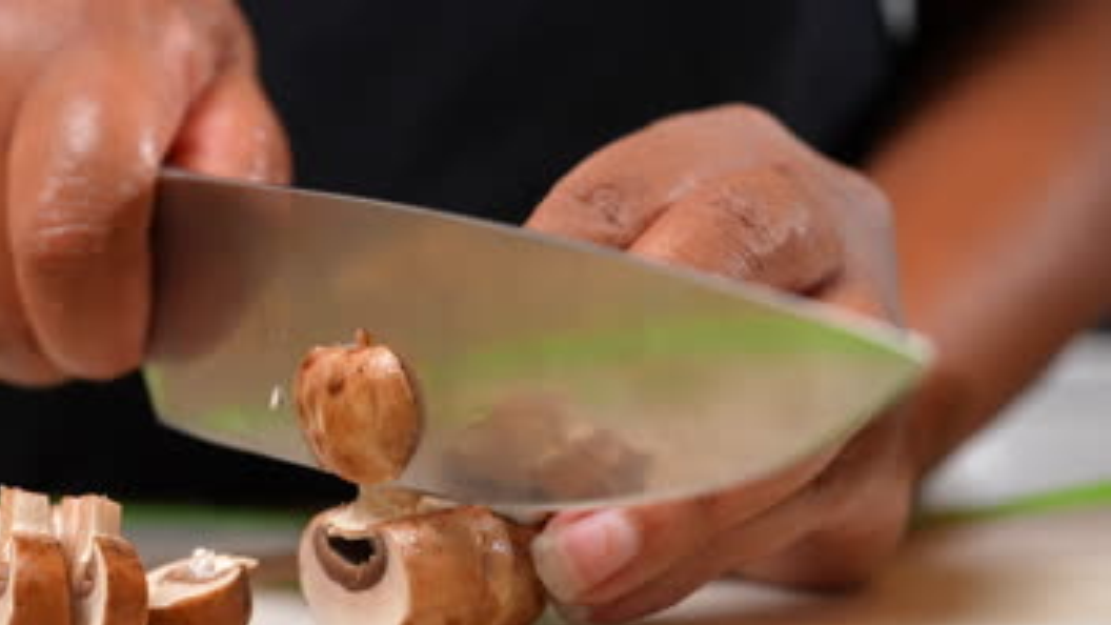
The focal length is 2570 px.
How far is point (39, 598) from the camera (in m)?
0.577
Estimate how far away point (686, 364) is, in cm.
54.6
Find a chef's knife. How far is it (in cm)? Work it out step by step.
Position in the image: (500, 348)
Opposite edges: (159, 291), (885, 405)
Size in the image = √((885 − 159)² + (405 − 291)²) = 735 px
Physical size ≈ 17.0 cm
Depth = focal length × physical size / size in the image = 2570 × 17.0 / 735 = 59.4 cm
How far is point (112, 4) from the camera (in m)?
0.691
